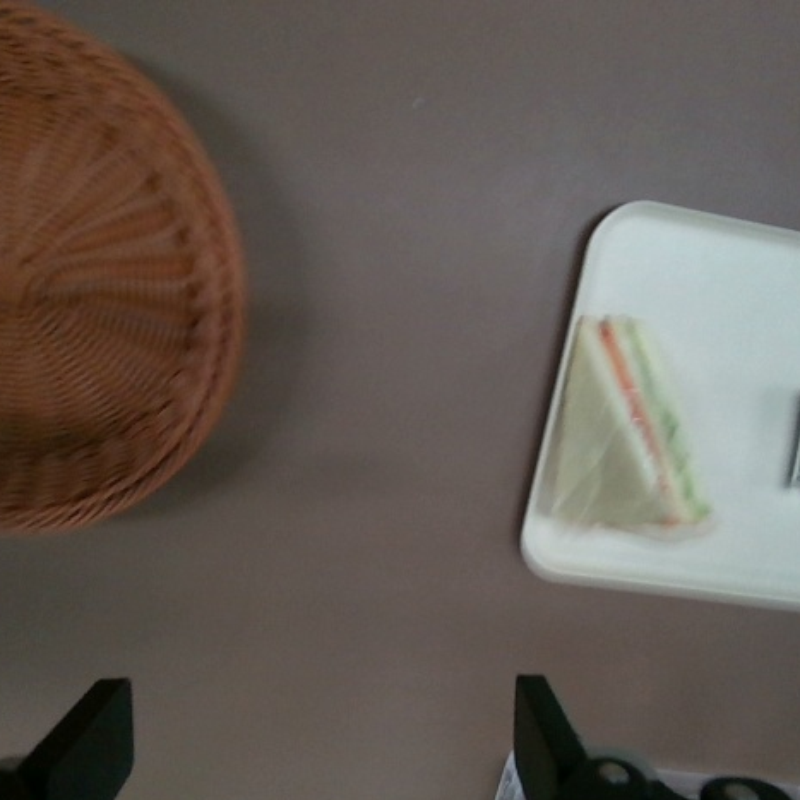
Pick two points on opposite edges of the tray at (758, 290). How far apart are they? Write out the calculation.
Physical span ≈ 27.4 cm
Edges: (737, 602), (782, 229)
Apparent span = √((782 − 737)² + (602 − 229)²) = 376 px
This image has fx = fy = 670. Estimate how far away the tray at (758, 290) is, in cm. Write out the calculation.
Distance = focal length × physical span / apparent span = 670 × 27.4 / 376 = 48.8 cm
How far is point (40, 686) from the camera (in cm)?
48.1
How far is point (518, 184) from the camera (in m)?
0.43
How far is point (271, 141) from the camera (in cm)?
40.9
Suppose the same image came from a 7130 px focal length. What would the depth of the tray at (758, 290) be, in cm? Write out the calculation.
Distance = focal length × physical span / apparent span = 7130 × 27.4 / 376 = 519.6 cm
